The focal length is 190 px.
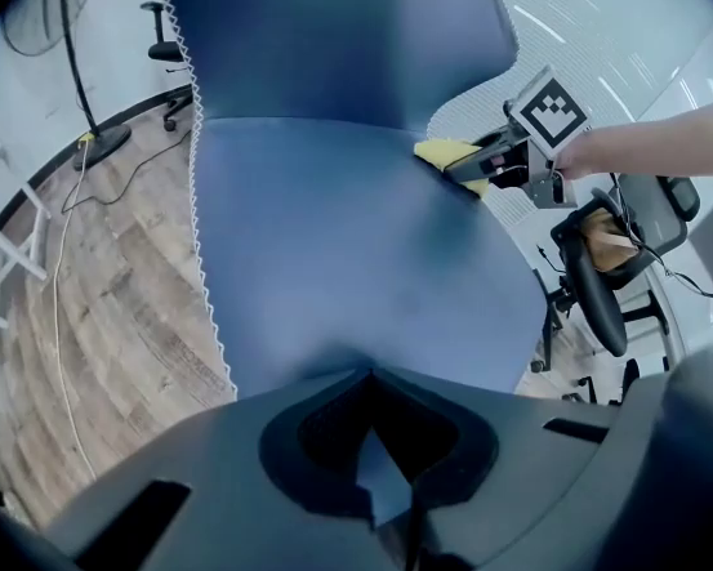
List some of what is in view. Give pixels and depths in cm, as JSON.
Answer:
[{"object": "cloth", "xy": [445, 154], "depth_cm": 21.7}]

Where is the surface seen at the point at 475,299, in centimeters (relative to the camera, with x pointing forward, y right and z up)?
(16.3, 10.9, -1.4)

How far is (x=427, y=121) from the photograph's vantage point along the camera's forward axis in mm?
267

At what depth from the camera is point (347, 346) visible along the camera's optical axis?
0.370 ft

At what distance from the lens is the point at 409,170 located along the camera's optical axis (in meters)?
0.215

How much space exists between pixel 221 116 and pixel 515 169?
367 millimetres

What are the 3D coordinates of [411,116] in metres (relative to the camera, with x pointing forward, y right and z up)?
(0.248, 0.088, 0.277)

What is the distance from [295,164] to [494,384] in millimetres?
262

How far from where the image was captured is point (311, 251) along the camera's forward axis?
0.129 meters

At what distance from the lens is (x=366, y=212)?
6.34 inches

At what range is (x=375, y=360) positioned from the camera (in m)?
0.114

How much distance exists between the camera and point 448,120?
713 millimetres

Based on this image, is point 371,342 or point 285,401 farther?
point 371,342

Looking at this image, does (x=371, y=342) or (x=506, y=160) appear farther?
(x=506, y=160)

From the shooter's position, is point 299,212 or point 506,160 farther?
point 506,160

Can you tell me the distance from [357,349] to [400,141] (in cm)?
29.5

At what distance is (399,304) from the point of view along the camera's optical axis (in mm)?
135

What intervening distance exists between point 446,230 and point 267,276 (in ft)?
0.576
